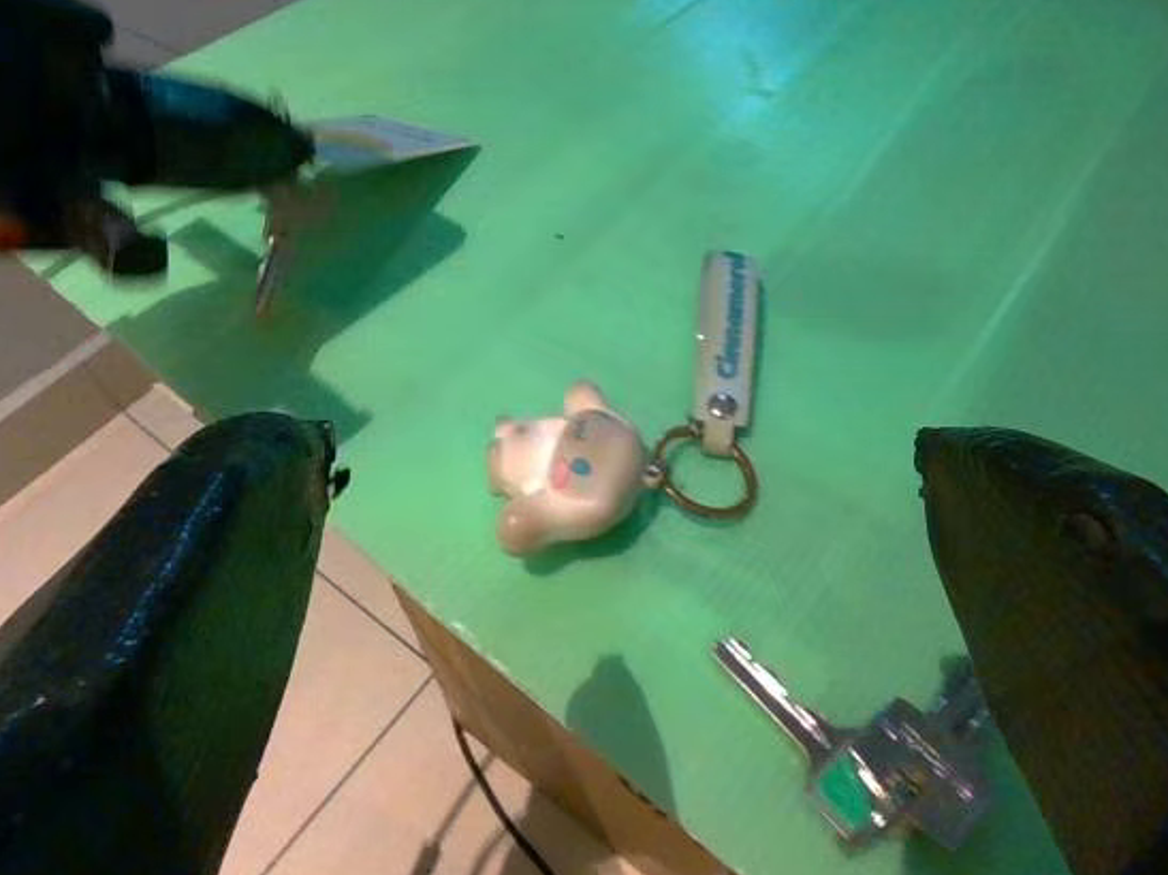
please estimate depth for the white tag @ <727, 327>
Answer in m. 0.244 m
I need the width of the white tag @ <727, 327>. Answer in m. 0.016 m
